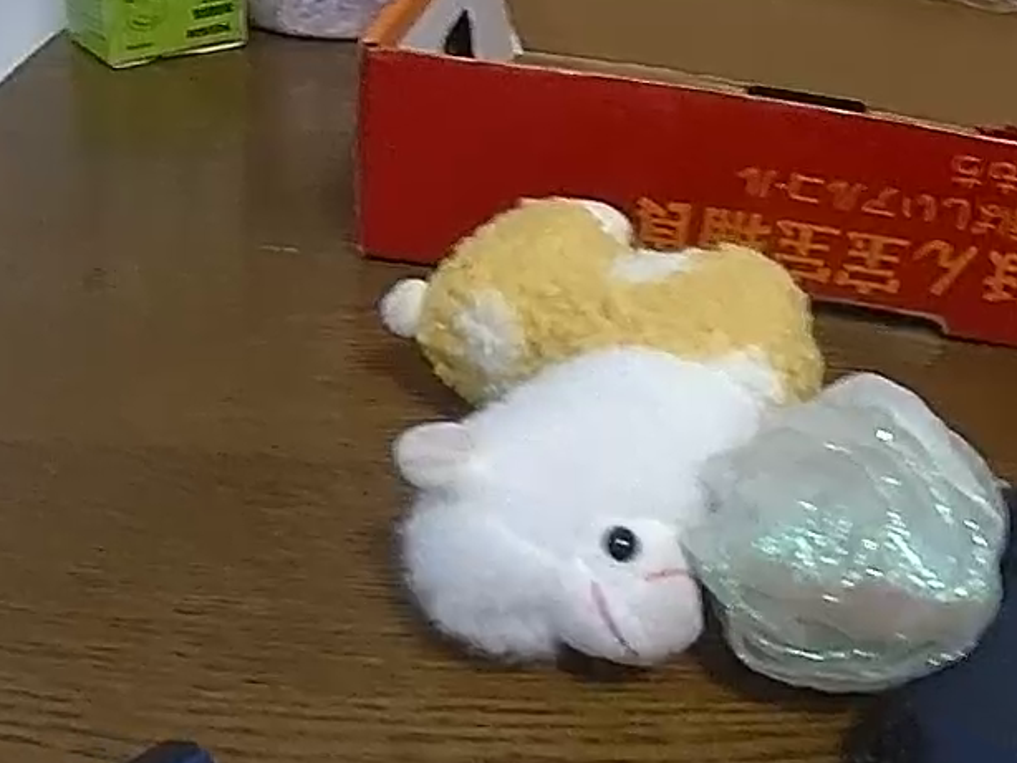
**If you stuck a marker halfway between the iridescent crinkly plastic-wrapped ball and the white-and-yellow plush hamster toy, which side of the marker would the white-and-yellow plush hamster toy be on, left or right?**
left

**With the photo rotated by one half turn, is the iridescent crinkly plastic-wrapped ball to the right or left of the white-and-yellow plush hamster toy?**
left

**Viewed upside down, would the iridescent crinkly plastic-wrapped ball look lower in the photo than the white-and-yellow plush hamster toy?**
no

